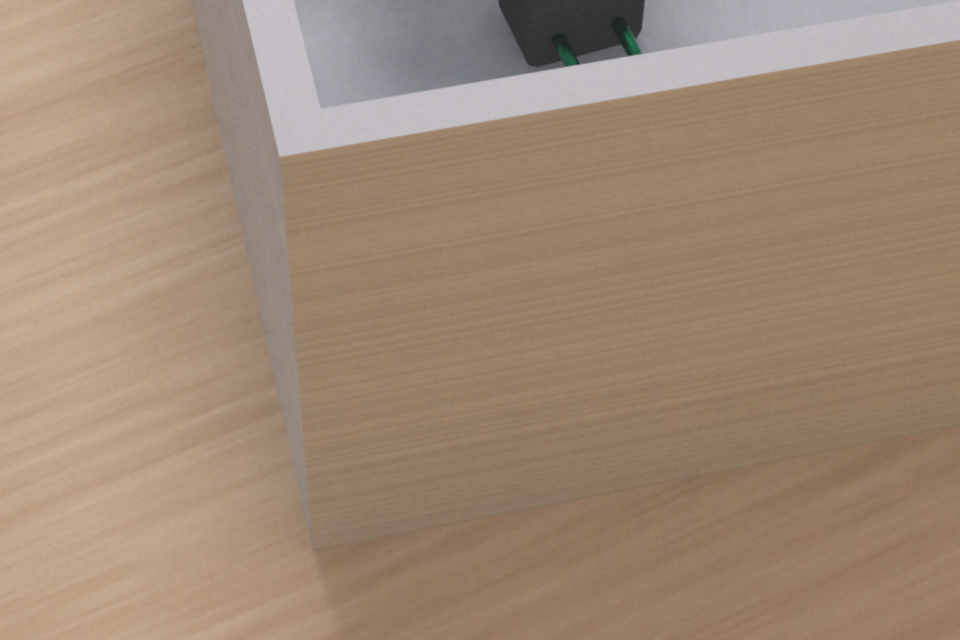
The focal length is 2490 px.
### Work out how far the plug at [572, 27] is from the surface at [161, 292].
146 millimetres

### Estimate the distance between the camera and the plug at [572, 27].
743 millimetres

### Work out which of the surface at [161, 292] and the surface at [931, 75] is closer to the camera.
the surface at [931, 75]

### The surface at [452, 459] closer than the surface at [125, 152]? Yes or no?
yes

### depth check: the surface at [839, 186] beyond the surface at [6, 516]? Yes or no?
no

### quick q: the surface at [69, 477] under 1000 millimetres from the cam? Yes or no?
yes

